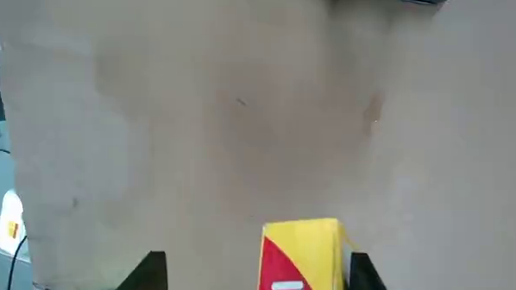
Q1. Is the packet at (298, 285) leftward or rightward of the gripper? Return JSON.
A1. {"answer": "right"}

